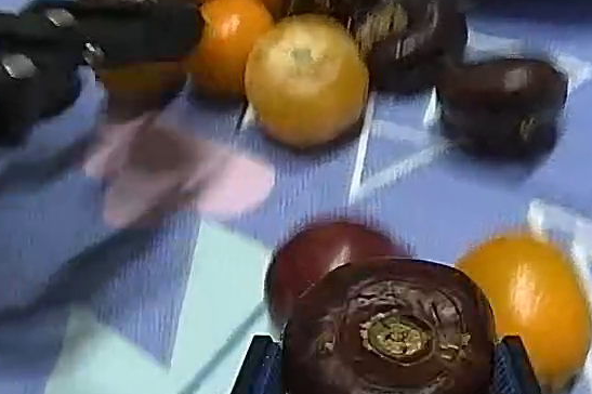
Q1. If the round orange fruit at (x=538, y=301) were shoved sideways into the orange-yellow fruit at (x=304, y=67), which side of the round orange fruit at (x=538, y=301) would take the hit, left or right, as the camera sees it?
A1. Left

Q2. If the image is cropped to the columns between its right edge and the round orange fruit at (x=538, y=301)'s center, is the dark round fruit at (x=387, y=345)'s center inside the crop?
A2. No

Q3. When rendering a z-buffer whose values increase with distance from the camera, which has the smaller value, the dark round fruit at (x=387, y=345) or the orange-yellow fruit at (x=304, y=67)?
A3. The dark round fruit

